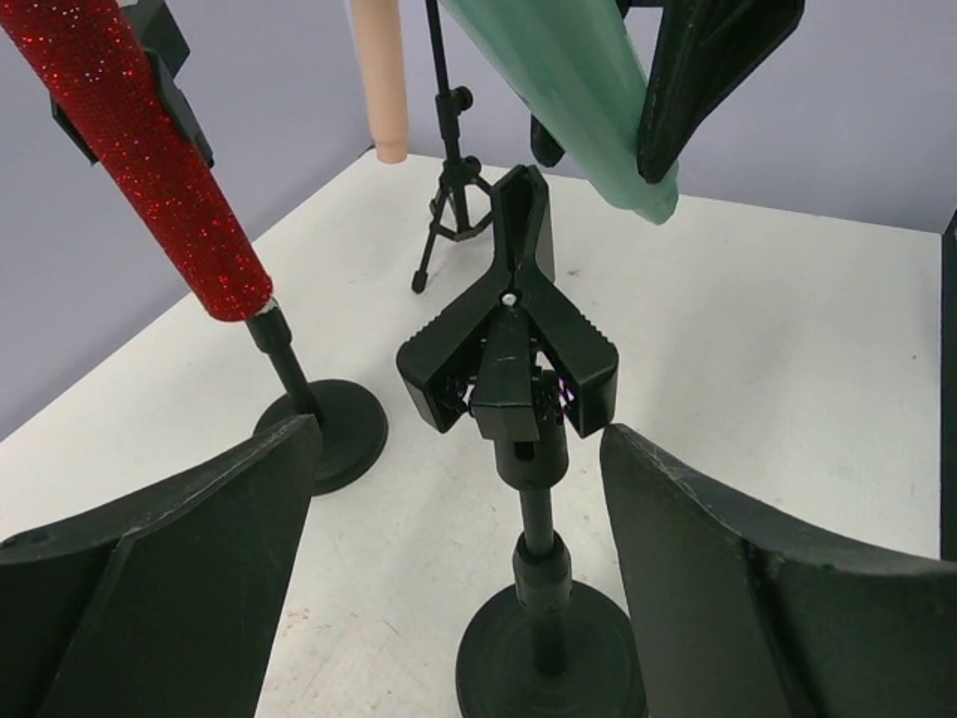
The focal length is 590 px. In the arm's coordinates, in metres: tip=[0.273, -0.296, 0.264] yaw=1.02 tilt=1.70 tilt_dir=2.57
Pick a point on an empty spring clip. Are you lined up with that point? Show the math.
Empty spring clip: pixel (509, 352)
Going straight down, the gripper lands at: (455, 433)
Gap right in the image ~ 0.015 m
Gap up in the image ~ 0.008 m
Image right, in the arm's axes = (cos(yaw), sin(yaw)) = (cos(1.02), sin(1.02)) = (0.523, 0.852)
Image up, in the arm's axes = (-sin(yaw), cos(yaw)) = (-0.852, 0.523)
Move = gap right * image right + gap up * image up = 0.015 * (0.523, 0.852) + 0.008 * (-0.852, 0.523) = (0.001, 0.017) m
Goal = tip + move = (0.273, -0.296) + (0.001, 0.017) = (0.274, -0.279) m
Distance to move = sqrt(0.001**2 + 0.017**2) = 0.017 m
Lined up (within 0.02 m)? 0.017 < 0.02, so yes
